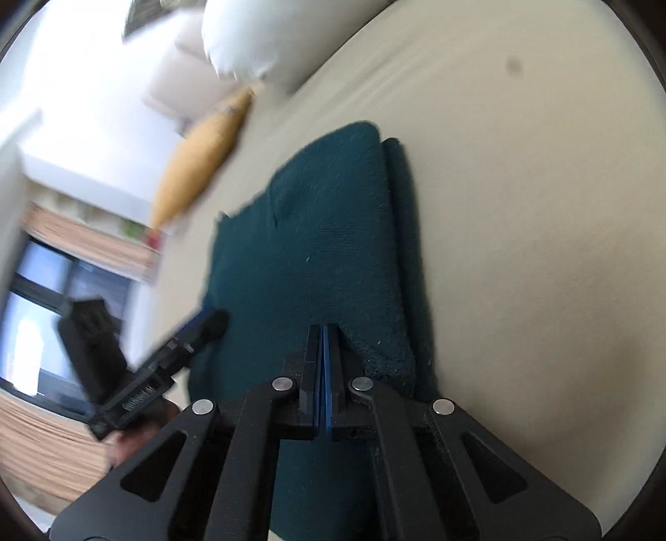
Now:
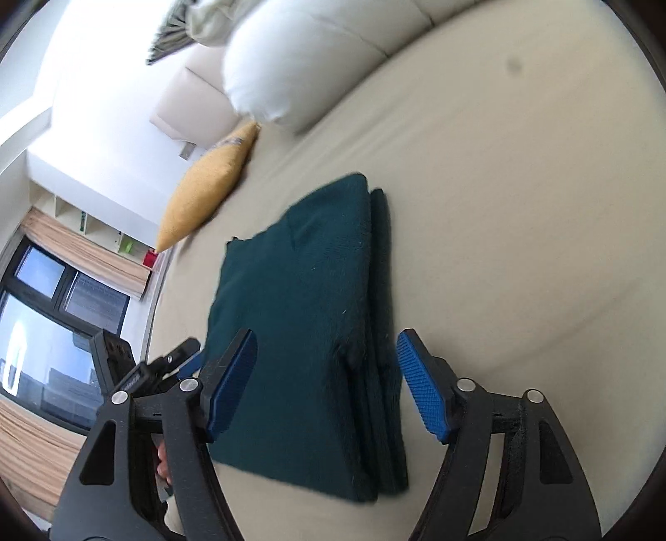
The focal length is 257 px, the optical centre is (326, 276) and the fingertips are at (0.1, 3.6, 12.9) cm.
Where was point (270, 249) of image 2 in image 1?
[257, 224]
